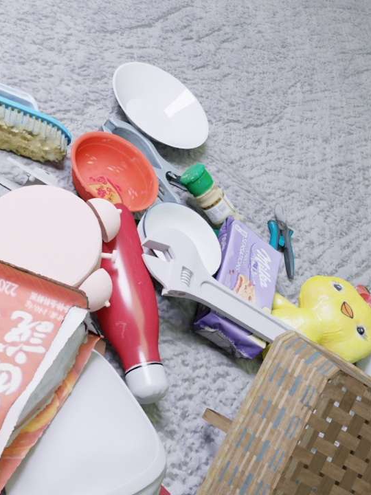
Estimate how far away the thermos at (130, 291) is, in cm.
72.2
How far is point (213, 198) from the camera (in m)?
0.898
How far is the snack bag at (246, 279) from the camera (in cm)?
85.3
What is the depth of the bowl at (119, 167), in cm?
83.9
